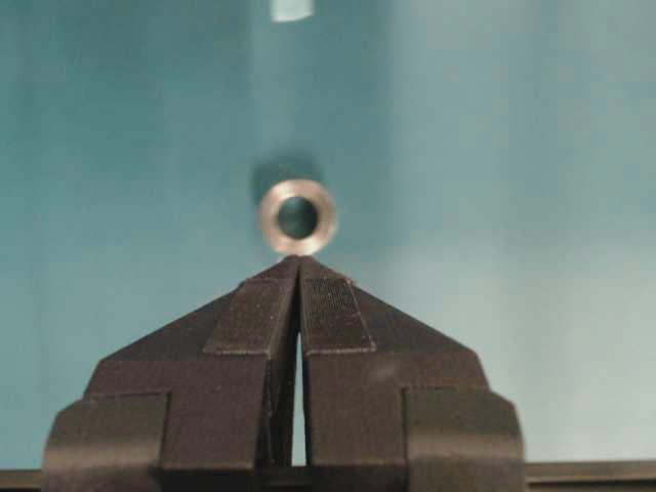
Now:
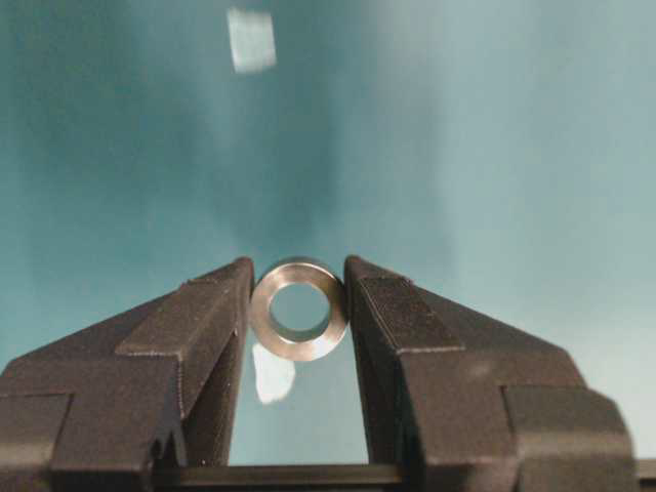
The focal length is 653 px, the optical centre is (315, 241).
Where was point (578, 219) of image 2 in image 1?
[553, 154]
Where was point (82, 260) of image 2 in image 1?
[117, 175]
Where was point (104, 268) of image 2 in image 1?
[136, 182]
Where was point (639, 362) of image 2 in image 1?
[597, 280]
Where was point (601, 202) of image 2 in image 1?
[573, 139]
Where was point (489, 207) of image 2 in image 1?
[476, 140]
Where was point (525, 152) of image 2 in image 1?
[510, 92]
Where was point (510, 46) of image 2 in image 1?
out of view
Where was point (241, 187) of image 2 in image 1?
[259, 114]
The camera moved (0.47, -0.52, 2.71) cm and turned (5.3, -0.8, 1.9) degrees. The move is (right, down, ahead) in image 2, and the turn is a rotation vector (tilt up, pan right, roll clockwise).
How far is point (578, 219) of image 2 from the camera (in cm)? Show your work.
Match in image 1: (553, 154)
Lens distortion: small
Corrected for the turn = (553, 154) rotated by (-5.3, 0.8, -1.9) degrees = (559, 207)
Parallax in x = 559 - 578 = -19 px
Pixels from centre = 559 - 315 = 244 px
Depth = (focal length × move right - pixels from centre × move ahead) / parallax = (653 × 0.47 - 244 × 2.71) / (-19) = (306.91 - 661.24) / (-19) = -354.33 / (-19) = 18.6 cm
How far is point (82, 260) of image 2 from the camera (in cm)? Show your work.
Match in image 1: (117, 175)
Lens distortion: small
Corrected for the turn = (117, 175) rotated by (-5.3, 0.8, -1.9) degrees = (127, 242)
Parallax in x = 127 - 82 = 45 px
Pixels from centre = 127 - 315 = -188 px
Depth = (focal length × move right - pixels from centre × move ahead) / parallax = (653 × 0.47 - (-188) × 2.71) / 45 = (306.91 - (-509.48)) / 45 = 816.39 / 45 = 18.1 cm
